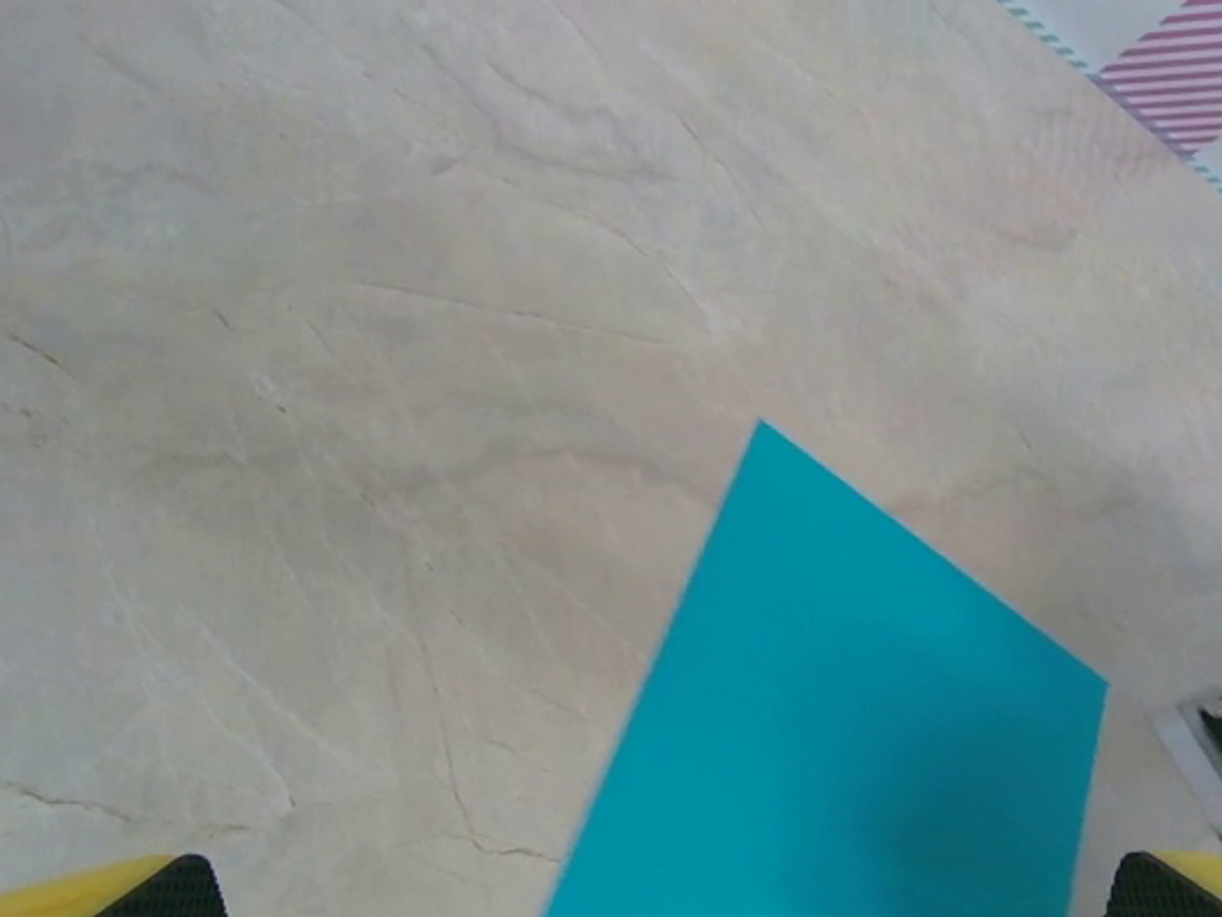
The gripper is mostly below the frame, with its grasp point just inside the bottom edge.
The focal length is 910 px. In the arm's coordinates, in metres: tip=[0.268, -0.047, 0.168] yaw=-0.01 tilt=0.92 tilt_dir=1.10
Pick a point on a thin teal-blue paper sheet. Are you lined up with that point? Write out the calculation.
Thin teal-blue paper sheet: pixel (839, 807)
Spot straight below the gripper: (342, 886)
Error right in the image ≈ 0.153 m
Error up in the image ≈ 0.023 m
Image right, in the arm's axes = (cos(yaw), sin(yaw)) = (cos(-0.01), sin(-0.01)) = (1.000, -0.010)
Image up, in the arm's axes = (-sin(yaw), cos(yaw)) = (0.010, 1.000)
Move = error right × image right + error up × image up = 0.153 × (1.000, -0.010) + 0.023 × (0.010, 1.000) = (0.153, 0.021) m
New position = tip + move = (0.268, -0.047) + (0.153, 0.021) = (0.421, -0.026) m
Distance to move = √(0.153² + 0.021²) = 0.154 m
Lined up (within 0.02 m)? 0.154 ≥ 0.02, so no
